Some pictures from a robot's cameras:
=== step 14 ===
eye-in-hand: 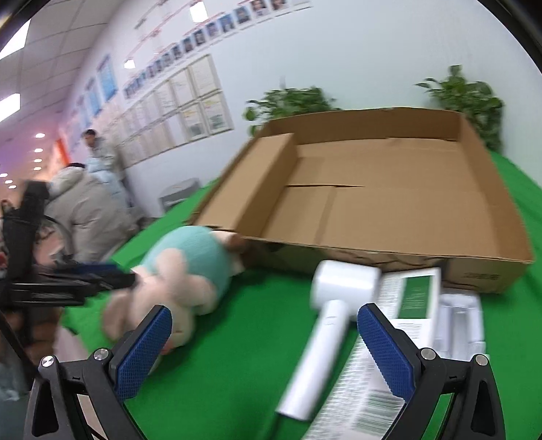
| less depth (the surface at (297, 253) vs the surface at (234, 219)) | the surface at (297, 253) |
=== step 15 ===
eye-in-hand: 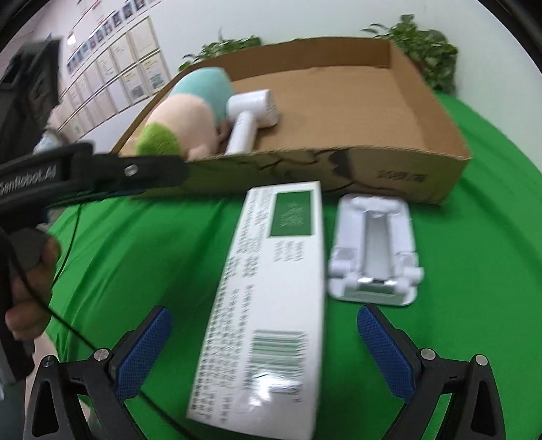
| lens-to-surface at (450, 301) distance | 124 millimetres |
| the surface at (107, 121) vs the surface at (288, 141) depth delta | 1447 millimetres |
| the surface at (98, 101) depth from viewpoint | 1574 millimetres |
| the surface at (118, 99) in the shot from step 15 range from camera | 1536 millimetres |
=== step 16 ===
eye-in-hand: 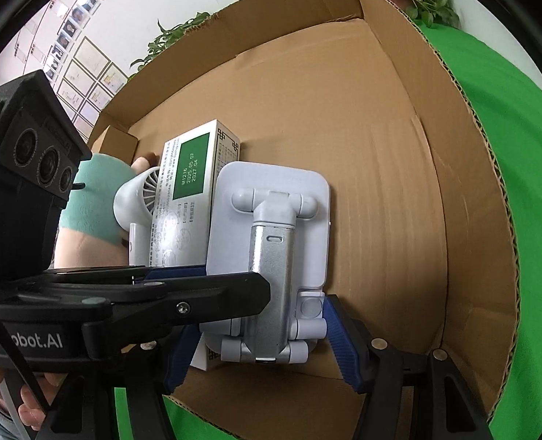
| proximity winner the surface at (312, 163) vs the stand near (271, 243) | the stand near (271, 243) |
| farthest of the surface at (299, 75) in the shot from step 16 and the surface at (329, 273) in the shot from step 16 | the surface at (299, 75) in the shot from step 16 |
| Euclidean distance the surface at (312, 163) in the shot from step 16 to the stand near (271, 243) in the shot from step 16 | 74 millimetres |
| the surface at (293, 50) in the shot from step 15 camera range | 390 millimetres |
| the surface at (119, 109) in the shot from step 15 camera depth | 1612 millimetres |
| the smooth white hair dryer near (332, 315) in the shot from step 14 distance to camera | 180 millimetres |
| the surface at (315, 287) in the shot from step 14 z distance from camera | 206 millimetres |
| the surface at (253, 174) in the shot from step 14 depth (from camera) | 369 millimetres |
